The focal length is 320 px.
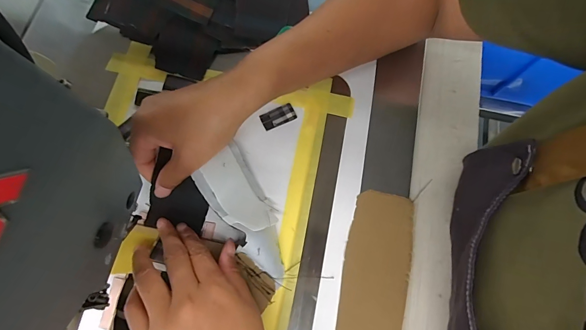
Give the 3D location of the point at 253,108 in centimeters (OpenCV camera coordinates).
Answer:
(-3.3, -4.7, 26.2)

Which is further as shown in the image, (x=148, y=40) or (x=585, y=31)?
(x=148, y=40)

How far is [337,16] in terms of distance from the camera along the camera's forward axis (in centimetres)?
27.0

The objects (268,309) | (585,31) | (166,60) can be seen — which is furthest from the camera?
(166,60)

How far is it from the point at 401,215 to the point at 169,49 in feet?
0.977

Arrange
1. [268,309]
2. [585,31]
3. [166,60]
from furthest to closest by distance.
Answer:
[166,60], [268,309], [585,31]

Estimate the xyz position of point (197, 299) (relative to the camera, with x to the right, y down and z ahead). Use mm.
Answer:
(-67, 95, 225)

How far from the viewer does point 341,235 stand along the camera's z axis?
30.5 centimetres

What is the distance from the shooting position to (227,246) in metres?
0.276

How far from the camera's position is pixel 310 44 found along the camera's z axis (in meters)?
0.268

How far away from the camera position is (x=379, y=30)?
0.942ft

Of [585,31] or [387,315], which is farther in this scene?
[387,315]

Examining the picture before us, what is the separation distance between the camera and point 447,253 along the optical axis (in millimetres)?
308

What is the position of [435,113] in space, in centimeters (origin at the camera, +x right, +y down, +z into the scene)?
(15.6, -5.7, 34.7)

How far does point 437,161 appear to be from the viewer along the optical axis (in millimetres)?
336

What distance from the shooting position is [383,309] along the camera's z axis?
0.934 feet

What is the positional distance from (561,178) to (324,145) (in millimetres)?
192

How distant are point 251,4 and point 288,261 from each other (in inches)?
11.13

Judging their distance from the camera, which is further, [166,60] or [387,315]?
[166,60]

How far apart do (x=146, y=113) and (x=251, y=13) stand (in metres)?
0.181

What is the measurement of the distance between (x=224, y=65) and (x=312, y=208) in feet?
0.611

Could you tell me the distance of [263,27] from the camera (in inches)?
14.13
